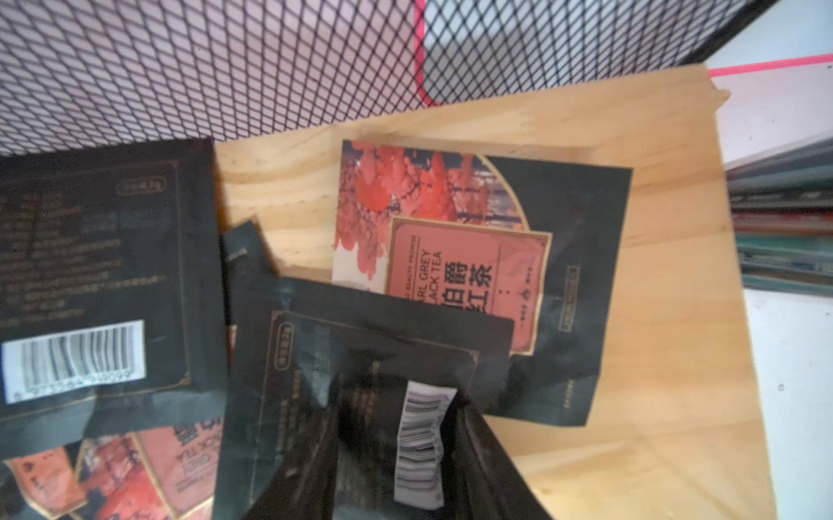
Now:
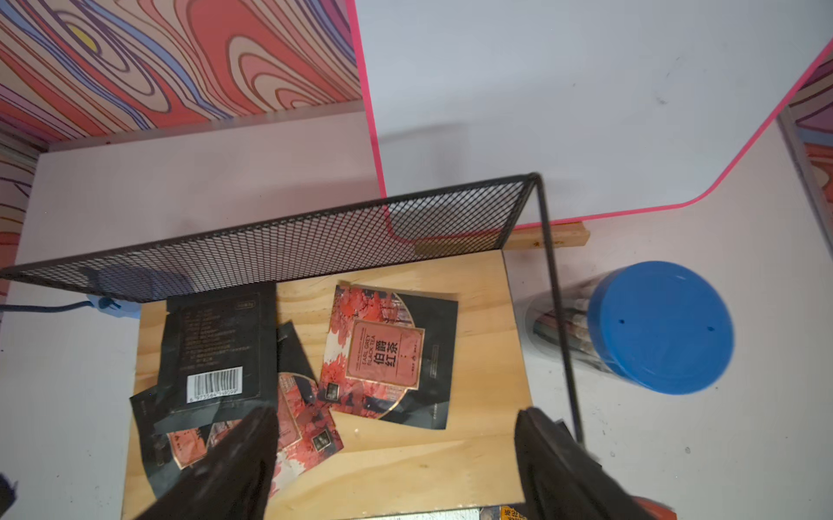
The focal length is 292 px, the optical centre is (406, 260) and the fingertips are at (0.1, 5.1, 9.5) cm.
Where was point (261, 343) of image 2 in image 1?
[185, 270]
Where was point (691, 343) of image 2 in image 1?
out of view
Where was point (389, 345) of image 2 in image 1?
[474, 270]
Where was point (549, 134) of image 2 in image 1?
out of view
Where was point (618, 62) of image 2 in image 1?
out of view
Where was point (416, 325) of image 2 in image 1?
[531, 225]
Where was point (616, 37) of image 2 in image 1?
out of view
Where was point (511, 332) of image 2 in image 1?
[721, 237]
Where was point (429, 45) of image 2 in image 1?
out of view
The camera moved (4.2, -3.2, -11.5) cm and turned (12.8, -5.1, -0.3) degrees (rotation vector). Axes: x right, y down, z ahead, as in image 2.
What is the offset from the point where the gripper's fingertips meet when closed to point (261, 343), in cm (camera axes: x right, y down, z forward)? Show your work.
In image 1: (185, 270)
Lens distortion: small
Corrected for the turn = (185, 270) rotated by (-12.8, 5.1, 0.3) degrees = (217, 333)
Disparity in x = 217 - 261 = -44 px
Pixels from centre = 217 - 406 = -189 px
Depth = (focal length * move right - pixels from centre * move ahead) / disparity = (292 * 4.2 - (-189) * (-11.5)) / (-44) = (1226.4 - 2173.5) / (-44) = -947.1 / (-44) = 21.5 cm
Right of the camera: about -10.6 cm
Down from the camera: about 5.7 cm
From the fingertips = (right, down, depth) - fingertips = (-10.6, 5.7, 21.5) - (0.1, 5.1, 9.5) = (-10.7, 0.6, 12.0) cm
Would the fingertips close on that exact spot? no
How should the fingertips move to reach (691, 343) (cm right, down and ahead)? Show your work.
In image 1: out of view, so can't triangulate
Depth: about 15.5 cm
Right of the camera: about 15.2 cm
Down from the camera: about 4.1 cm
From the fingertips = (right, down, depth) - fingertips = (15.2, 4.1, 15.5) - (0.1, 5.1, 9.5) = (15.1, -1.0, 6.0) cm
Would the fingertips close on that exact spot? no
